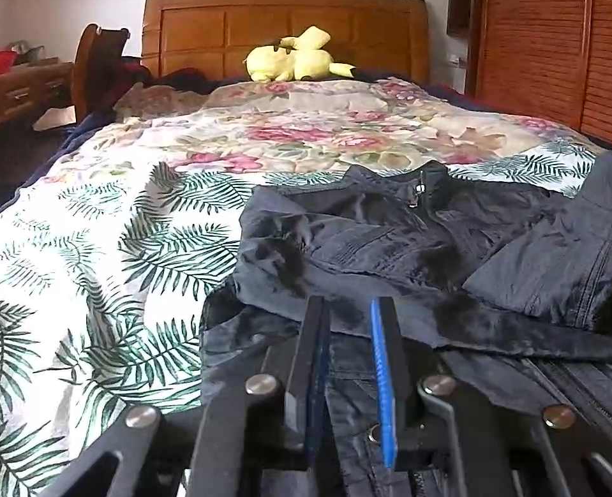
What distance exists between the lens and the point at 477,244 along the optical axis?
1.424 ft

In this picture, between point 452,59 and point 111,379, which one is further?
point 452,59

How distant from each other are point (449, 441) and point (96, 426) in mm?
232

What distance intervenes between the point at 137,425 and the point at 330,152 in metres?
0.80

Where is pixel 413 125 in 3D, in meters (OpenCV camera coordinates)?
(0.311, -0.357, 1.072)

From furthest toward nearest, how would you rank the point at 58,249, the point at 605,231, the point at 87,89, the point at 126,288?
the point at 87,89 → the point at 58,249 → the point at 126,288 → the point at 605,231

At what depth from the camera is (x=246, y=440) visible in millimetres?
66

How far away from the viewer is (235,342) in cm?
29.2

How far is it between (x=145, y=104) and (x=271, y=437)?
148.2 cm

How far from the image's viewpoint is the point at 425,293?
33.1cm

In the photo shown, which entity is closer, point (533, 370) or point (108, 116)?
point (533, 370)

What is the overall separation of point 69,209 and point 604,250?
0.67 m

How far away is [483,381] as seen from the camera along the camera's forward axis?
233mm

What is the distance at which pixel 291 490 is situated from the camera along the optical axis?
0.16 meters

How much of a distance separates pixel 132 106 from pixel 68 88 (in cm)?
66.4

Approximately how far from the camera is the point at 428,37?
1790mm

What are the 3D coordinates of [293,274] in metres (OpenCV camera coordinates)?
(-0.012, 0.025, 0.378)

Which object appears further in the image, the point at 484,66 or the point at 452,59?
the point at 452,59

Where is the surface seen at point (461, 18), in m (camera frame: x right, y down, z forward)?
(0.803, -1.209, 1.698)

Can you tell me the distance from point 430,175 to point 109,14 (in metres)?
1.90

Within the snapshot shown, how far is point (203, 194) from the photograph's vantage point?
1.957 ft

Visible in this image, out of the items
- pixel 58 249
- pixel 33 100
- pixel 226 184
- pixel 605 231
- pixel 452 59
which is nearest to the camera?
pixel 605 231

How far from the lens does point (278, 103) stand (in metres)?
1.41
